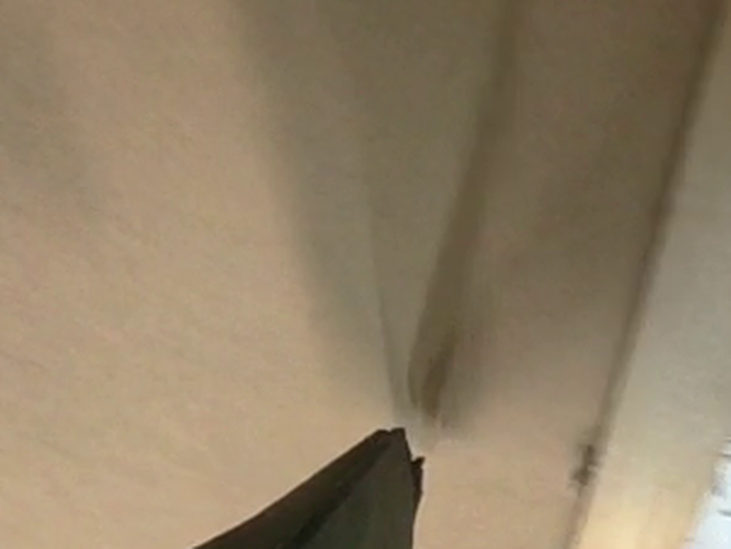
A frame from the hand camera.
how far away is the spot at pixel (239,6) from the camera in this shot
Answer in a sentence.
The camera is separated from the spot at pixel (239,6) by 0.119 meters.

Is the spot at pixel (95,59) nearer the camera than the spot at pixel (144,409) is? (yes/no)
yes

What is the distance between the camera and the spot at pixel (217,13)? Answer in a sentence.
The estimated depth of the spot at pixel (217,13) from the camera is 0.121 meters.

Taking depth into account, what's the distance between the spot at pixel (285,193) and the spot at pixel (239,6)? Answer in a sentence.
The estimated distance from the spot at pixel (239,6) to the spot at pixel (285,193) is 0.026 meters.

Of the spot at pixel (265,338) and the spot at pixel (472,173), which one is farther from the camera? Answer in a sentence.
Of the spot at pixel (472,173) and the spot at pixel (265,338), the camera is farther from the spot at pixel (265,338).

